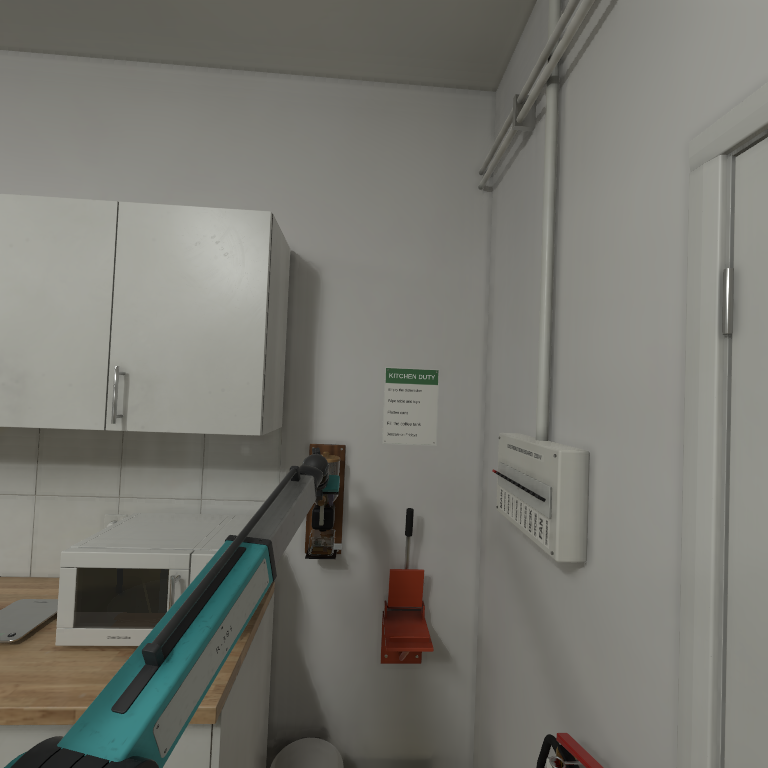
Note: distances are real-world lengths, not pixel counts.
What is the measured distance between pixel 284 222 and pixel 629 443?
1.403 m

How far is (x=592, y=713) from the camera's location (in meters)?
0.813

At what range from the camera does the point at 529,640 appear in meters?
1.114

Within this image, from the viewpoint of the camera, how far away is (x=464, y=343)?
1.599m

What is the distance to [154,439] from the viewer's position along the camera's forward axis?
151.7 centimetres

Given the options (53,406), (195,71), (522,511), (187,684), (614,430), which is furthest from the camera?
(195,71)

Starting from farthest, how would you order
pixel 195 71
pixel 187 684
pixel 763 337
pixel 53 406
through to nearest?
pixel 195 71, pixel 53 406, pixel 187 684, pixel 763 337

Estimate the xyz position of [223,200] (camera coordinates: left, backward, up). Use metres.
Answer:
(0.628, -1.558, 0.718)

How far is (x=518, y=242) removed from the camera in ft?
4.331

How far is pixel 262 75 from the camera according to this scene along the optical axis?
5.178ft

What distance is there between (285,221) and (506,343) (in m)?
0.973

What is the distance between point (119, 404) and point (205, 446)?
390 mm

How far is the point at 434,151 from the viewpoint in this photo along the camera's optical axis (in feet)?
5.284

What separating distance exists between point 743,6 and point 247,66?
5.283ft

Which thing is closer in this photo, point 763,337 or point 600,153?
point 763,337

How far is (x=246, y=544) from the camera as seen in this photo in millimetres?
780

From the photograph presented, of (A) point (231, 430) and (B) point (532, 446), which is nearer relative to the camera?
(B) point (532, 446)

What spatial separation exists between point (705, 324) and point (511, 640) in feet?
3.643

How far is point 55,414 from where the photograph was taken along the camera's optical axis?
3.895 feet

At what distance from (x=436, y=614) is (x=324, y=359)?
3.596ft

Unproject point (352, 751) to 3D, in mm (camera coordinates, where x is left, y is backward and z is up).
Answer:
(122, -1536, -1418)

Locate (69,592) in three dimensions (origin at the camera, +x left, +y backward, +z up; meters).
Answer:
(0.858, -1.087, -0.569)

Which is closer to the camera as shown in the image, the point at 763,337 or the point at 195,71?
the point at 763,337
